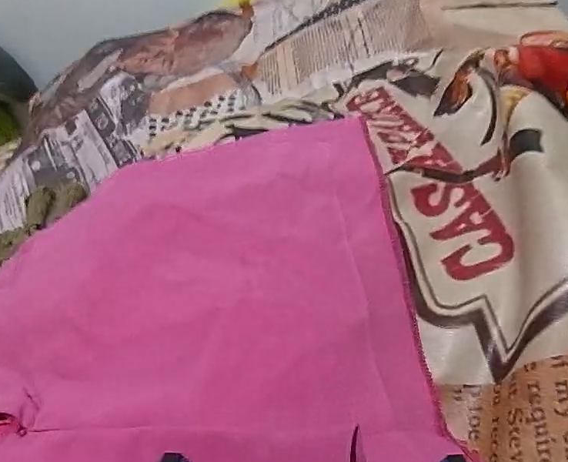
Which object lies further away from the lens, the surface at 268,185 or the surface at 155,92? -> surface at 155,92
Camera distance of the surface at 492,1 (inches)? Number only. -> 16.1
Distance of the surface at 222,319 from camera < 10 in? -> Yes
